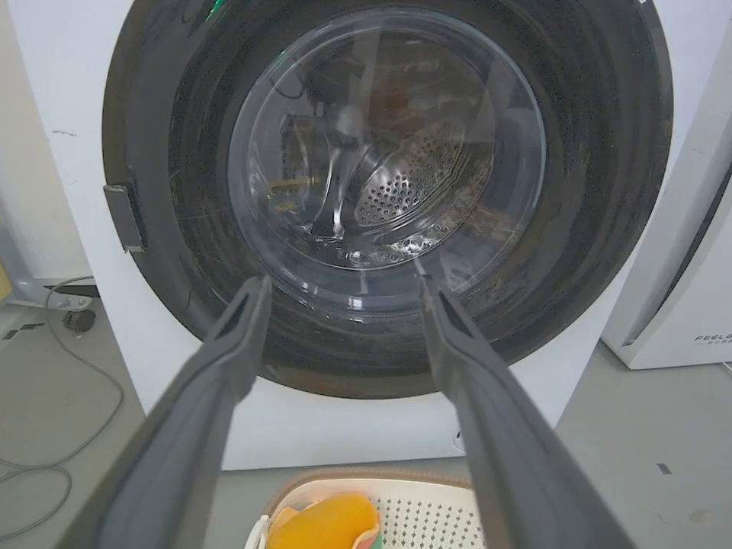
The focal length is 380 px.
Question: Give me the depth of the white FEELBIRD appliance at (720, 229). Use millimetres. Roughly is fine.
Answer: 624

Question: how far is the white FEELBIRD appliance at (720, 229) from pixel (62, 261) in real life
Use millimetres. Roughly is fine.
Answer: 1412

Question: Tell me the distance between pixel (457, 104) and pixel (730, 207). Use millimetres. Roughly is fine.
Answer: 564

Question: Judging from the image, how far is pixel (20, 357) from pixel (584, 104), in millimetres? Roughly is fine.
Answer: 1146

